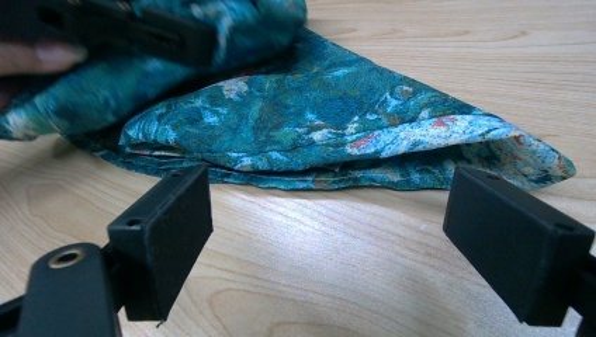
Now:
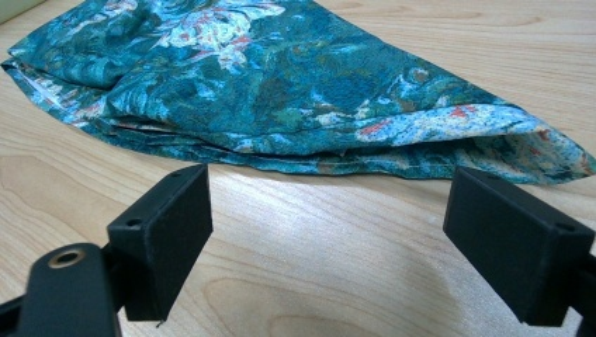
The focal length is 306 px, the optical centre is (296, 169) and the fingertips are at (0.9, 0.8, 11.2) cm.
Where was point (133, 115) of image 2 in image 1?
[146, 141]
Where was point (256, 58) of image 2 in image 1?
[257, 86]
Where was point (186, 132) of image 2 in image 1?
[192, 155]
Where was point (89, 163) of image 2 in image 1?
[107, 188]
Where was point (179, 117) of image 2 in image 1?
[185, 140]
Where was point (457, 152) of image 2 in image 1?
[445, 163]
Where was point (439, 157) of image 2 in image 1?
[428, 169]
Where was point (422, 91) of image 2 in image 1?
[406, 106]
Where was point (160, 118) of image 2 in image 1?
[169, 142]
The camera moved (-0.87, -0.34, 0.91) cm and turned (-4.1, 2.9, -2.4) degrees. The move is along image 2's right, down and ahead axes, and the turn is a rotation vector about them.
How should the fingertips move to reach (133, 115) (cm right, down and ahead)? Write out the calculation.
Match in image 1: (146, 141)
Lens distortion: small
Without the rotation = (146, 141) rotated by (4.1, -2.9, 2.4) degrees = (126, 111)
Disparity in x = 126 − 133 = -7 px, too small to triangulate
Estimated depth ≈ 16.7 cm
Right of the camera = (x − centre x) × depth / focal length = (133 − 296) × 16.7 / 306 = -8.9 cm
Down from the camera = (y − centre y) × depth / focal length = (115 − 169) × 16.7 / 306 = -2.9 cm
From the fingertips = (right, down, depth) − fingertips = (-8.9, -2.9, 16.7) − (0.9, 0.8, 11.2) = (-9.8, -3.7, 5.5) cm
Between the fingers? no
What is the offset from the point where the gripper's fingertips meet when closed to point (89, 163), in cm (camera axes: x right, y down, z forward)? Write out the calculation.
Match in image 1: (107, 188)
Lens distortion: small
Without the rotation = (107, 188) rotated by (4.1, -2.9, 2.4) degrees = (85, 158)
Disparity in y = 158 − 163 = -5 px, too small to triangulate
Estimated depth ≈ 17.3 cm
Right of the camera ≈ -11.9 cm
Down from the camera ≈ -0.3 cm
From the fingertips = (right, down, depth) − fingertips = (-11.9, -0.3, 17.3) − (0.9, 0.8, 11.2) = (-12.8, -1.1, 6.1) cm
Between the fingers? no
